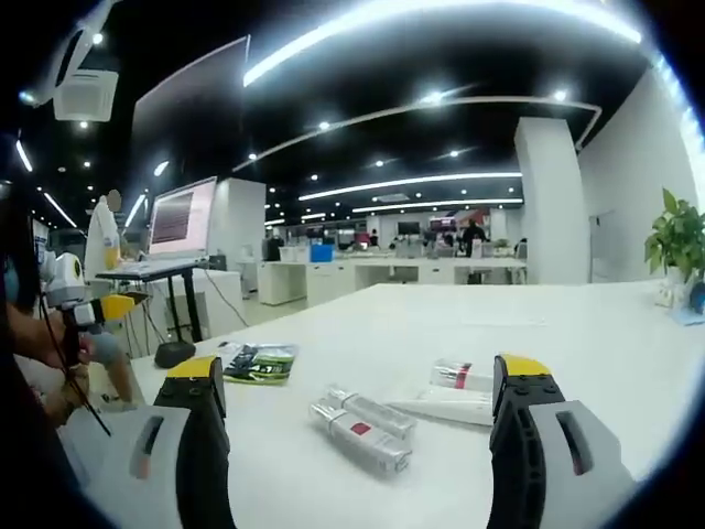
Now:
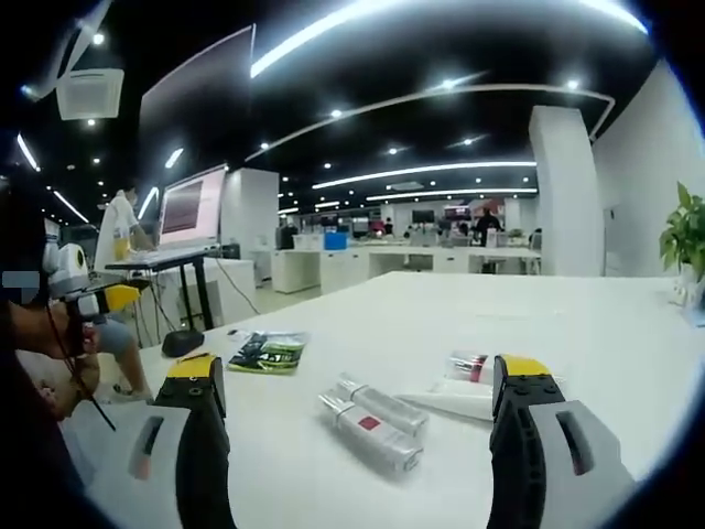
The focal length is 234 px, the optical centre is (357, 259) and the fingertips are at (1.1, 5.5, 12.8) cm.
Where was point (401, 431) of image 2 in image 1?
[391, 435]
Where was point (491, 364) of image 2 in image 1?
[476, 370]
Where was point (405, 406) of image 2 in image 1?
[394, 412]
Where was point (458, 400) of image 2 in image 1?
[444, 406]
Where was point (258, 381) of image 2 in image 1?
[250, 392]
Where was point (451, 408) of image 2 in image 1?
[437, 413]
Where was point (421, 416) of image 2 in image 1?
[409, 421]
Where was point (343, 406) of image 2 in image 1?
[334, 413]
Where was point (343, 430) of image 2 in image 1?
[336, 436]
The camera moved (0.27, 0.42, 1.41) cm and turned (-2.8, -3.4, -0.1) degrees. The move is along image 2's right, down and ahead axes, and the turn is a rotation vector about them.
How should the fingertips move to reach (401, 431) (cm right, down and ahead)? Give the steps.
In image 1: (391, 435)
Lens distortion: too large to triangulate
Depth by eye ≈ 15.4 cm
Right of the camera ≈ 3.7 cm
Down from the camera ≈ 14.4 cm
From the fingertips = (right, down, depth) - fingertips = (3.7, 14.4, 15.4) - (1.1, 5.5, 12.8) = (2.6, 8.9, 2.6) cm
Between the fingers? no
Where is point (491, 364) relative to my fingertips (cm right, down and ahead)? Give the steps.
In image 1: (476, 370)
Lens distortion: too large to triangulate
Depth by eye ≈ 22.5 cm
Right of the camera ≈ 16.1 cm
Down from the camera ≈ 12.6 cm
From the fingertips = (right, down, depth) - fingertips = (16.1, 12.6, 22.5) - (1.1, 5.5, 12.8) = (15.0, 7.1, 9.7) cm
Between the fingers? no
